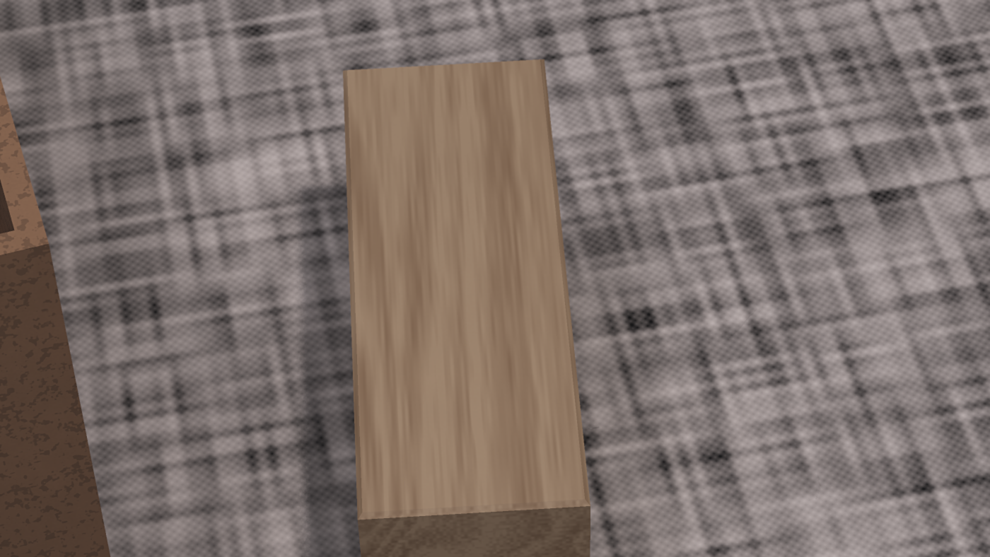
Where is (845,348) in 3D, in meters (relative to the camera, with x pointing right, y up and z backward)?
(0.102, -0.021, -0.836)

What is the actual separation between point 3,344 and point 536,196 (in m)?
0.174

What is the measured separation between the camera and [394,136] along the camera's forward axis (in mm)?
787

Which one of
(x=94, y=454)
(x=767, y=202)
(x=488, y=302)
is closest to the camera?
(x=488, y=302)

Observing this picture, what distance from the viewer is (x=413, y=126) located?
2.592 feet

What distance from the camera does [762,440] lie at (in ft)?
2.668

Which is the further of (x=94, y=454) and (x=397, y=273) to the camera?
(x=94, y=454)

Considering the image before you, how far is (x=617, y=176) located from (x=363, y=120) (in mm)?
120

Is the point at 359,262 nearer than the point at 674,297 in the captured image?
Yes

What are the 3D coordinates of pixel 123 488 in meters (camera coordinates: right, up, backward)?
(-0.105, -0.059, -0.806)

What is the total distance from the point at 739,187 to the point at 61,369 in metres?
0.282

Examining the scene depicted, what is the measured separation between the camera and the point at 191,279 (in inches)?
33.86

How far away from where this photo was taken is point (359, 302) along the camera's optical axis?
29.36 inches

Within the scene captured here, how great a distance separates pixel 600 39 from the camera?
92.9 centimetres

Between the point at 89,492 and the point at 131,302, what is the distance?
16.1 cm

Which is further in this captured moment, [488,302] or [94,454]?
[94,454]

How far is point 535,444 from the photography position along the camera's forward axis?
712mm

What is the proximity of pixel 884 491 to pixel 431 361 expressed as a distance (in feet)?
0.484

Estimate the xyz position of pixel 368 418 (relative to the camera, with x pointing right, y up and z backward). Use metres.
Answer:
(-0.032, -0.035, -0.719)

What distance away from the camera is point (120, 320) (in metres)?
0.849

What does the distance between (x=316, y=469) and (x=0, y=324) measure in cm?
17.7

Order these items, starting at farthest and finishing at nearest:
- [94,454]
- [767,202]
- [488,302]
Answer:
[767,202] → [94,454] → [488,302]

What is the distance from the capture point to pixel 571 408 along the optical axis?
72.0 centimetres
